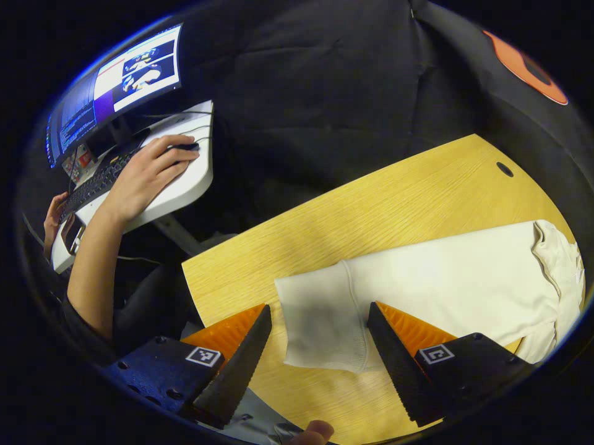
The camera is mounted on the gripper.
Q: Determine whether point (271, 204) or point (161, 204) is closer to the camera.
A: The nearer one is point (161, 204).
Q: Camera-to-garment located at (441, 278) range in centimetres?
A: 15 centimetres from the camera.
Q: So how far away from us is the ribbed knit cuff located at (324, 334) in this picture in centimetres?
A: Maybe 14 centimetres.
Q: Need depth of the table located at (373, 210) from the camera. I need it in centimetres.
A: Around 20 centimetres.
Q: Say the depth of point (369, 209). I need it in centimetres.
A: Depth: 20 centimetres.
Q: How much distance separates the camera from point (492, 243) in centimetres?
A: Roughly 15 centimetres.
Q: From the camera, how far is point (291, 160) in centimetres?
A: 78 centimetres.
Q: The ribbed knit cuff located at (324, 334) from the garment located at (441, 278), distance in centimetres?
A: Close to 12 centimetres.
